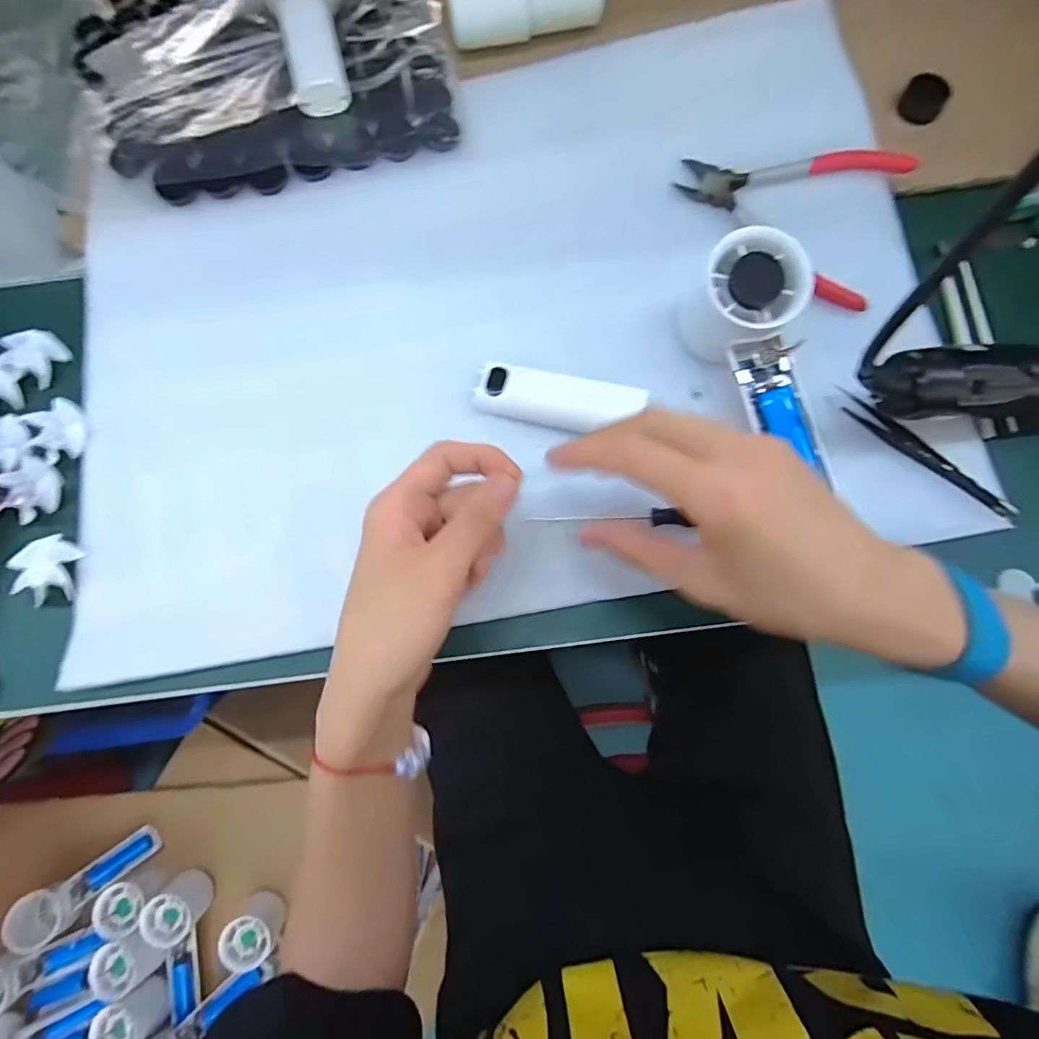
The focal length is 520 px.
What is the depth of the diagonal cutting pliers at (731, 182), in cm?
34.4
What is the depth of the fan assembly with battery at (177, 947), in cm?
63.4
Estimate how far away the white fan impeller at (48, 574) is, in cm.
31.6
